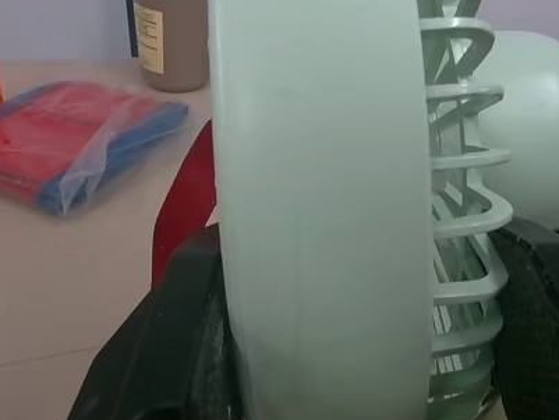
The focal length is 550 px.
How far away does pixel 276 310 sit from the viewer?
6.3 centimetres

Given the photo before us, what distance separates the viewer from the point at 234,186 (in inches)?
2.44

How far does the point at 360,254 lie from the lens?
6.2 cm

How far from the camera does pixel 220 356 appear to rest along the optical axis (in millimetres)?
71

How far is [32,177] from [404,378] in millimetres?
348

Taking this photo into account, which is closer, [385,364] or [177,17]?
[385,364]

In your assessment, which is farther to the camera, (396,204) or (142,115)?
(142,115)

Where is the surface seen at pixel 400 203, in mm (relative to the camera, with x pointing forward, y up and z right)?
(61, 1, 14)

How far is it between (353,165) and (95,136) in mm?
364

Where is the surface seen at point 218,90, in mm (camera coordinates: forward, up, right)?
(63, 14, -7)

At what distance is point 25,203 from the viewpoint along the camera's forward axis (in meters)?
0.385

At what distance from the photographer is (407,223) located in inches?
2.42

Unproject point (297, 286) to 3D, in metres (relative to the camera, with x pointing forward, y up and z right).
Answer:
(0.062, -0.009, 0.002)

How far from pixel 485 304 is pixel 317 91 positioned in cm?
4.0

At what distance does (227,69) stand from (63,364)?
0.846 ft

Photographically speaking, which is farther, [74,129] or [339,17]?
[74,129]

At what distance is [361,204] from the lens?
0.061 metres

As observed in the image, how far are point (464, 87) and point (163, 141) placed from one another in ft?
1.374

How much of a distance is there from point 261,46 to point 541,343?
0.164 ft

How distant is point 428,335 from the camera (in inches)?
2.52

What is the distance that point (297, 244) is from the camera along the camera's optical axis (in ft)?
0.202
